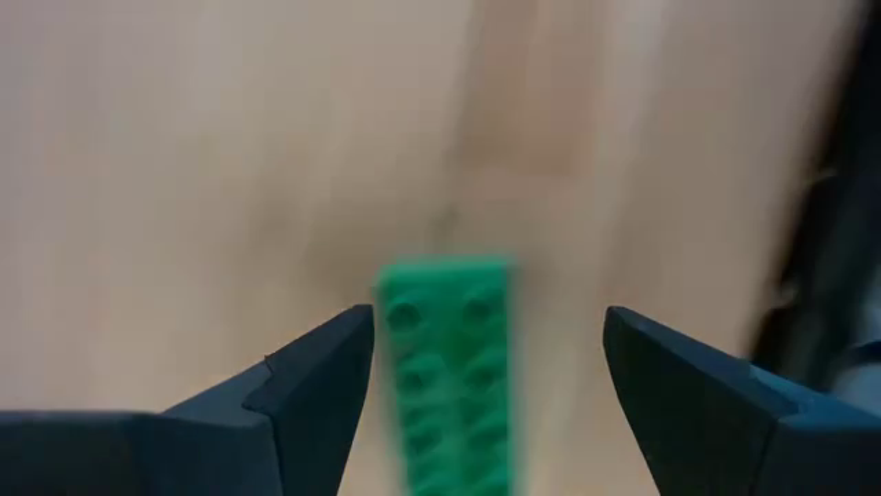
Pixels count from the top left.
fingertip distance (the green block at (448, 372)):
1.8 cm
